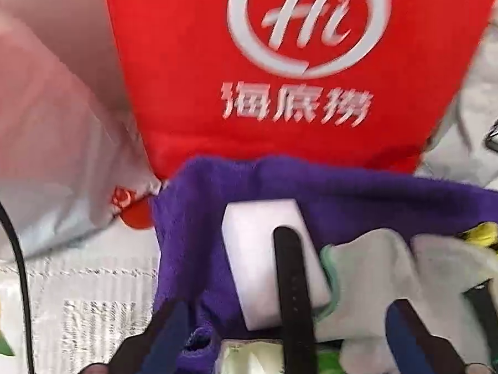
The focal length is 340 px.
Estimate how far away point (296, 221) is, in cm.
22.5
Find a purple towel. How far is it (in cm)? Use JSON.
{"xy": [203, 251], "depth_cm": 22.3}
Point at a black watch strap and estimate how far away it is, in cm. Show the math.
Pixel: (297, 329)
Edge pixels: (280, 337), (314, 335)
Apparent size = sqrt((314 - 280)^2 + (337 - 335)^2) = 34 px
Real size ≈ 1.9 cm
Depth = focal length * real size / apparent size = 340 * 1.9 / 34 = 19.0 cm
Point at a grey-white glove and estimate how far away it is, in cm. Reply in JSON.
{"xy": [375, 291], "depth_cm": 17.8}
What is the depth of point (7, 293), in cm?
19.8
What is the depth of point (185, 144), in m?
0.240
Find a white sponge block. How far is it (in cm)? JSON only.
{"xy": [259, 241], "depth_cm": 21.0}
